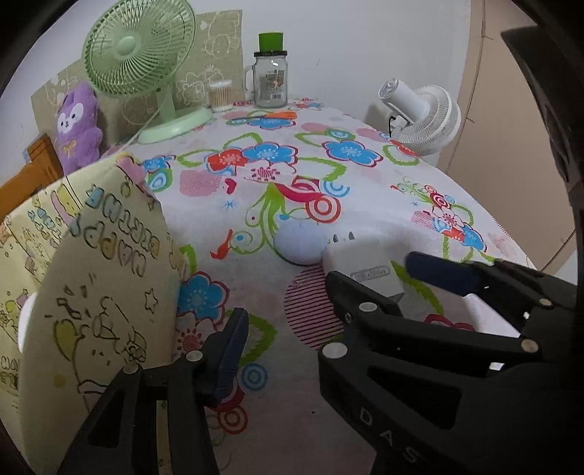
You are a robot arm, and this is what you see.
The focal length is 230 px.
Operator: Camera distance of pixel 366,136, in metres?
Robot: Maybe 0.323m.
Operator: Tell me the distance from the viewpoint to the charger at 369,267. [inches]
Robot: Roughly 5.3in from the viewpoint.
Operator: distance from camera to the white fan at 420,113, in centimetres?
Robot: Around 52.2cm.
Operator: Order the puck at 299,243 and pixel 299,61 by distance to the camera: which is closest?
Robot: The puck at 299,243.
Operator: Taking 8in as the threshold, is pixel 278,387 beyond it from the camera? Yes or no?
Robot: no
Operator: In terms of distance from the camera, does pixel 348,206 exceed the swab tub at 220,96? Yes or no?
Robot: no
